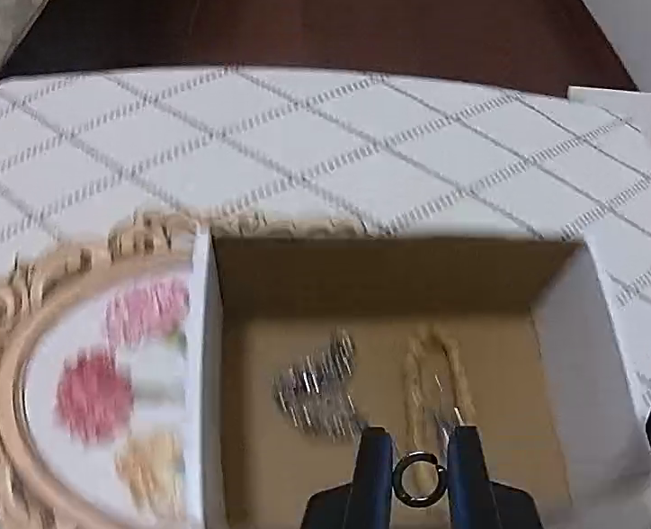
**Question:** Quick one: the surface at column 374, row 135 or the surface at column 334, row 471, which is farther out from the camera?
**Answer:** the surface at column 374, row 135

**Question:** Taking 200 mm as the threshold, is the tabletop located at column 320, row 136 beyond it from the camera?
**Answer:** yes

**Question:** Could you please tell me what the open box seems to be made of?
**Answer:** The open box seems to be made of cardboard.

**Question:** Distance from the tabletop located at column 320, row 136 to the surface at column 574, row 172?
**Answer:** approximately 179 mm

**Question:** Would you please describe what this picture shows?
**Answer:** A gripper holding a dark ring is above an open box containing a shiny silvery item and a beige looped item, beside an ornate frame with flowers on a white patterned surface.

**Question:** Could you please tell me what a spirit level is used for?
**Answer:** A spirit level is used to check whether a surface is perfectly horizontal or vertical.

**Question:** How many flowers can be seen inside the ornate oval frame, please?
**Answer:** Three flowers.

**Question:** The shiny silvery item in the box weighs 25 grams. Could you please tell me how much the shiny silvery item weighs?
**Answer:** The shiny silvery item weighs 25 grams.

